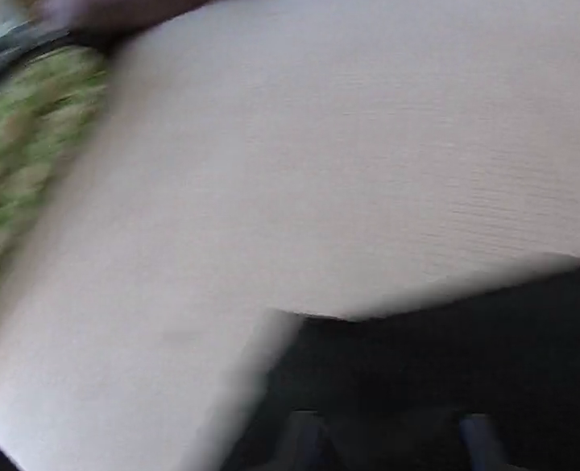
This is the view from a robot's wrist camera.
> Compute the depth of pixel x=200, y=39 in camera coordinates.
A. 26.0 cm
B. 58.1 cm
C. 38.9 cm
B
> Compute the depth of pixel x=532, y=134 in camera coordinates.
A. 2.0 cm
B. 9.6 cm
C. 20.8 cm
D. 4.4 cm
C
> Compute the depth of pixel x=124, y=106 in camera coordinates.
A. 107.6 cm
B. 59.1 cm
B
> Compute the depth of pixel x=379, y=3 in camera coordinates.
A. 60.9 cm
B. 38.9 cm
B
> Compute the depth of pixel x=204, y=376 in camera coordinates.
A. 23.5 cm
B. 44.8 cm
A
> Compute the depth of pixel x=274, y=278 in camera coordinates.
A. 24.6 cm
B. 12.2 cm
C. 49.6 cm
A
